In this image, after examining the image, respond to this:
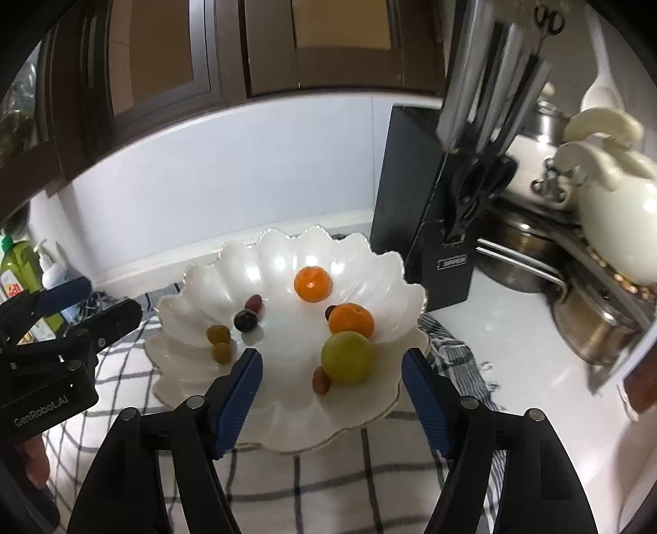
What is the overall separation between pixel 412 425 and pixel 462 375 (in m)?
0.077

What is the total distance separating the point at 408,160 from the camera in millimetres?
221

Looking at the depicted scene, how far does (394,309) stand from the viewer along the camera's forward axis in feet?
0.835

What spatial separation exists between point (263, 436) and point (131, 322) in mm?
119

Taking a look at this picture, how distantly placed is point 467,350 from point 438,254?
0.362 feet

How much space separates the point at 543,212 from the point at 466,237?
12.1 cm

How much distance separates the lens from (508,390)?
0.201 meters

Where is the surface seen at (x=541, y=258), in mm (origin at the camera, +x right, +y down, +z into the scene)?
(288, -34, 260)

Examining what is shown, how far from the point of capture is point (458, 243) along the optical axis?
25.5 centimetres

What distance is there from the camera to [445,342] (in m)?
0.253

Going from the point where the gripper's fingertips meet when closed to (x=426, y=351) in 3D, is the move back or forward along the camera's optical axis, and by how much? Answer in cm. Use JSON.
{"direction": "forward", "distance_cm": 4.8}

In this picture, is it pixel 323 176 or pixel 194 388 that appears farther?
pixel 323 176

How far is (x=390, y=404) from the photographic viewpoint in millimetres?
147

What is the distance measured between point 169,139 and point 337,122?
241 mm

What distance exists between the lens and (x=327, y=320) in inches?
11.51

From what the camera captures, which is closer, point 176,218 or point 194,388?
point 194,388

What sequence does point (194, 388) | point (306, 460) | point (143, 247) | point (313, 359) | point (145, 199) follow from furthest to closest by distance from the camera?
point (143, 247) > point (145, 199) > point (313, 359) > point (194, 388) > point (306, 460)

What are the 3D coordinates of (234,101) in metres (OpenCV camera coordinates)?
(-0.155, -0.285, 0.301)

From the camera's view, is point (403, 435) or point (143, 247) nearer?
point (403, 435)

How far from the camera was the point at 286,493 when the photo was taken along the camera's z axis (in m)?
0.153

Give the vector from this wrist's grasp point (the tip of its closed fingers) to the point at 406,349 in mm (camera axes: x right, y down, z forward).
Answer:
(61, 20, 75)

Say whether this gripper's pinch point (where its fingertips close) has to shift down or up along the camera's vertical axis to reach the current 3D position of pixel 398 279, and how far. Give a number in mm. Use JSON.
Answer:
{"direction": "up", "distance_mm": 40}

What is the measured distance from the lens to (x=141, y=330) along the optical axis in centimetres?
29.9

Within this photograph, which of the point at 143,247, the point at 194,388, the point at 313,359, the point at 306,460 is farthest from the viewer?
the point at 143,247

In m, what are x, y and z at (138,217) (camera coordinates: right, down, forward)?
(-0.310, -0.105, 0.306)

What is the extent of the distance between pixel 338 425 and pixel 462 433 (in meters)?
0.115

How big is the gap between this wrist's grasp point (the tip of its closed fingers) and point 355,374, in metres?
0.086
